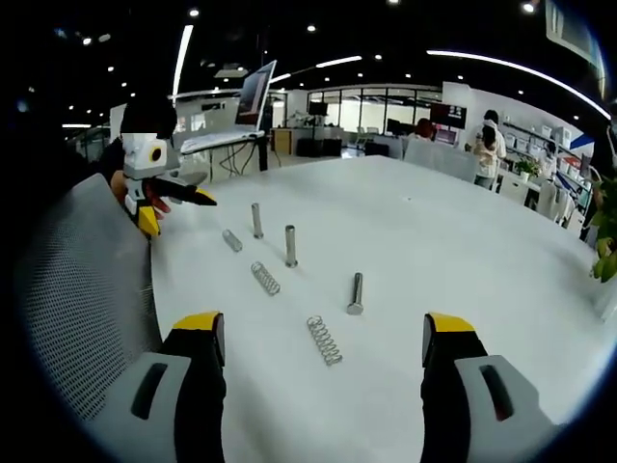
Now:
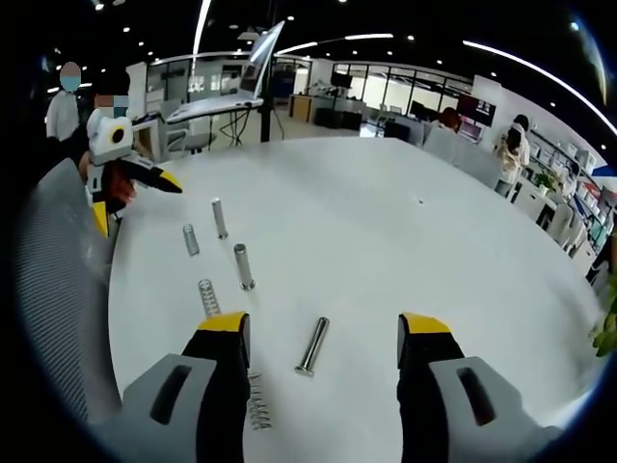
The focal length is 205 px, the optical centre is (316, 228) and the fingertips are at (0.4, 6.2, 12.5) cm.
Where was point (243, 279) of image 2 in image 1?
[289, 258]
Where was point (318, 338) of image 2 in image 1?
[358, 285]
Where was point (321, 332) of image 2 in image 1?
[359, 282]
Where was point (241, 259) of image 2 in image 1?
[290, 238]
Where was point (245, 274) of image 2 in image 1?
[292, 253]
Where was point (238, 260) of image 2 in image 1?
[287, 239]
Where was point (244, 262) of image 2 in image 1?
[292, 241]
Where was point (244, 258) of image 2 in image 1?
[292, 238]
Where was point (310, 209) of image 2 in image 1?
[323, 213]
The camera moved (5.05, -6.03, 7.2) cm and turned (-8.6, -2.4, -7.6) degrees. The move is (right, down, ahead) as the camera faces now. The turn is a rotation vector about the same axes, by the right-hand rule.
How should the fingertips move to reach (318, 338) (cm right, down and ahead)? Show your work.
Match in image 1: (358, 285)
Lens distortion: too large to triangulate
Estimated depth ~ 16.9 cm
Right of the camera ~ 0.2 cm
Down from the camera ~ 10.0 cm
From the fingertips = (right, down, depth) - fingertips = (0.2, 10.0, 16.9) - (0.4, 6.2, 12.5) = (-0.2, 3.8, 4.4) cm
Between the fingers? no
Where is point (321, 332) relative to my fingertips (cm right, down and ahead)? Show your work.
Match in image 1: (359, 282)
Lens distortion: too large to triangulate
Estimated depth ~ 17.4 cm
Right of the camera ~ 0.5 cm
Down from the camera ~ 9.7 cm
From the fingertips = (right, down, depth) - fingertips = (0.5, 9.7, 17.4) - (0.4, 6.2, 12.5) = (0.1, 3.5, 4.9) cm
Between the fingers? no
